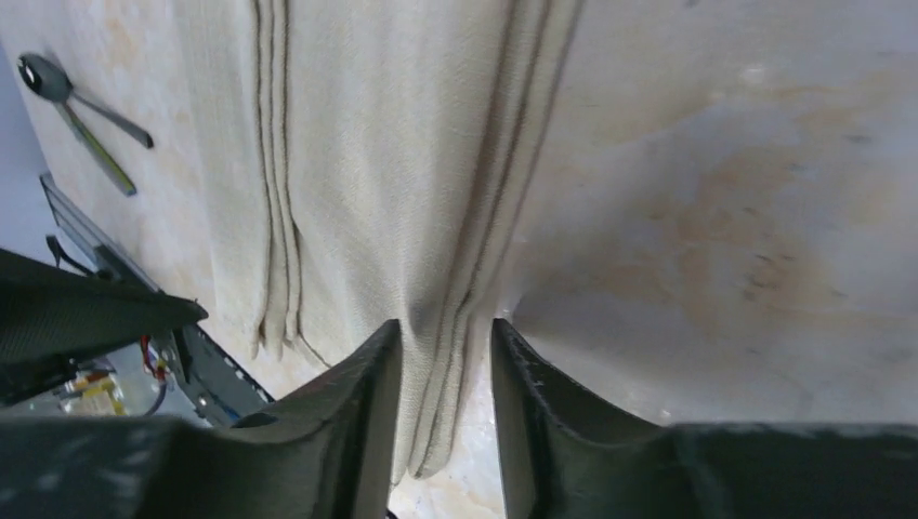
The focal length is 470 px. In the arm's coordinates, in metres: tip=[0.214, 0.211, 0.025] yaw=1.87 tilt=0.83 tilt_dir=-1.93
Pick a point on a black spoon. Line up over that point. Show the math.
Black spoon: at (46, 80)
Going straight down, the gripper lands at: (459, 319)
Gap right in the image ≈ -0.434 m
Gap up in the image ≈ 0.067 m
Image right, in the arm's axes = (cos(yaw), sin(yaw)) = (cos(1.87), sin(1.87)) = (-0.295, 0.956)
Image up, in the arm's axes = (-sin(yaw), cos(yaw)) = (-0.956, -0.295)
Move = gap right × image right + gap up × image up = -0.434 × (-0.295, 0.956) + 0.067 × (-0.956, -0.295) = (0.064, -0.435) m
New position = tip + move = (0.214, 0.211) + (0.064, -0.435) = (0.278, -0.224) m
Distance to move = √(0.064² + (-0.435)²) = 0.440 m
Lined up to begin with (within 0.02 m)? 0.440 ≥ 0.02, so no
